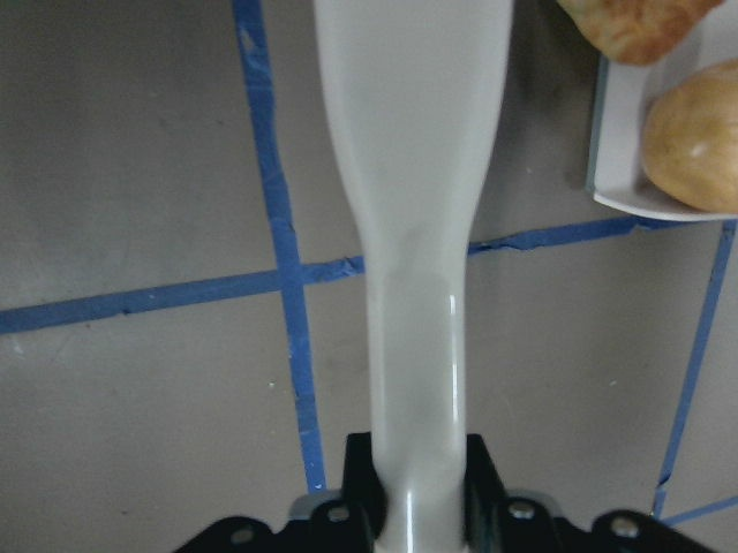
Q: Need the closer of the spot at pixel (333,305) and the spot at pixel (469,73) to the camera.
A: the spot at pixel (469,73)
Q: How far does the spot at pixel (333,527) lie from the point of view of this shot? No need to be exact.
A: 0.11 metres
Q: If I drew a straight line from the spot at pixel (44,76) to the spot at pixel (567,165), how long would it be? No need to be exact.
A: 0.21 metres
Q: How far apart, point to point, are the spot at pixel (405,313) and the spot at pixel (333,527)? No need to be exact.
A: 0.05 metres
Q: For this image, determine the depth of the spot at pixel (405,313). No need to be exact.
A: 0.13 metres
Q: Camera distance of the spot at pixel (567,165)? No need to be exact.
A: 0.24 metres
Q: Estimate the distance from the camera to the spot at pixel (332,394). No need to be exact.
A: 0.26 metres
